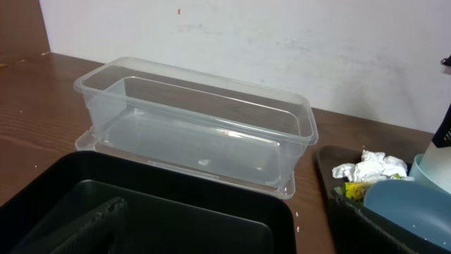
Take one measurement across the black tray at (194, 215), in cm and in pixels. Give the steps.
True size ~ 26.9 cm
Edge pixels: (8, 202), (283, 203)
Apparent size = sqrt((283 - 8)**2 + (203 - 202)**2) = 275 px
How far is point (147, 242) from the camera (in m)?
0.24
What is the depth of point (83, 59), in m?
0.62
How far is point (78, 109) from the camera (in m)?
0.42
